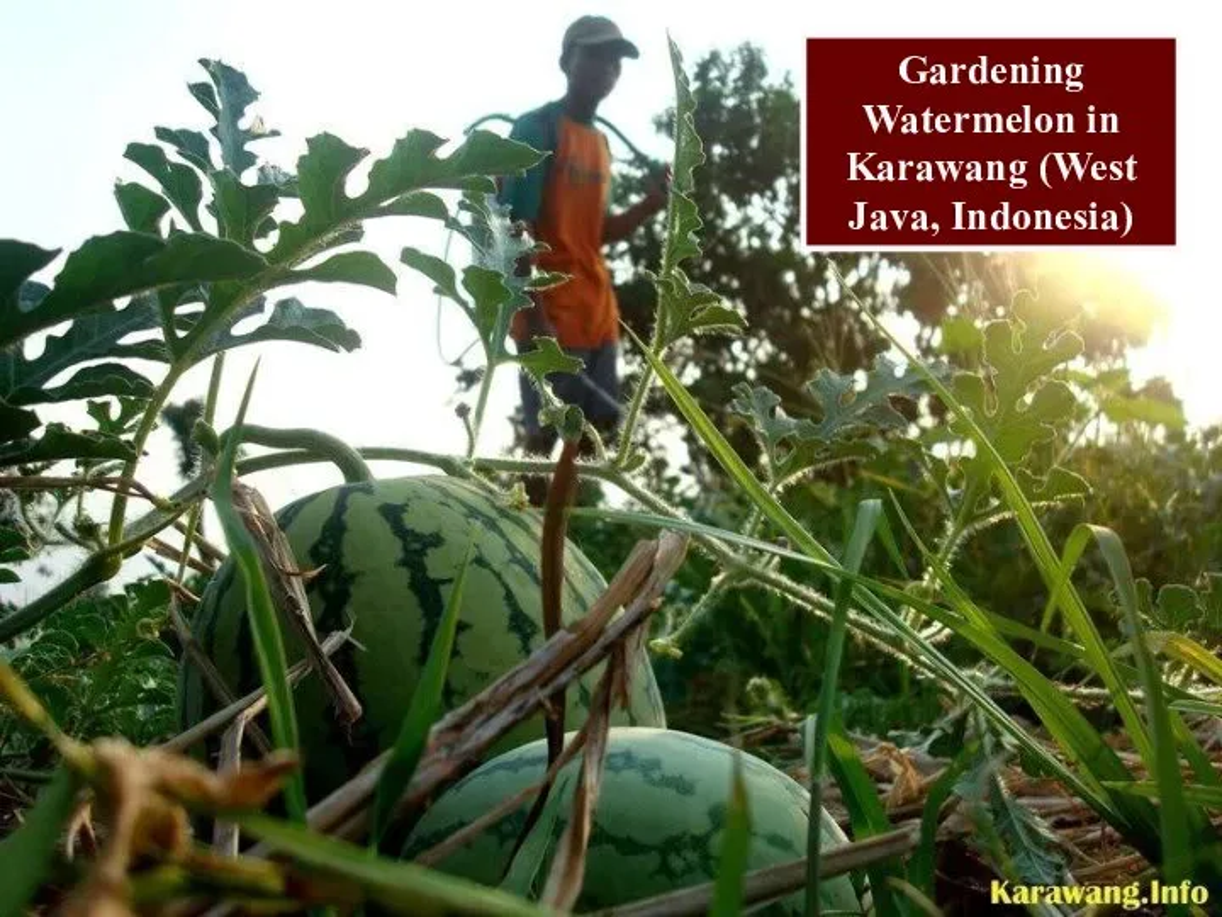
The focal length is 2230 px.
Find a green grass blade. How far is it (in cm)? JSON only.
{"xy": [992, 647], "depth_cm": 122.6}
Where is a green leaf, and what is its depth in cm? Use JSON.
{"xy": [903, 630], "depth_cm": 124.0}
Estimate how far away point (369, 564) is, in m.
1.471
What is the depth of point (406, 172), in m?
1.314
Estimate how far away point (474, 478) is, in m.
1.577
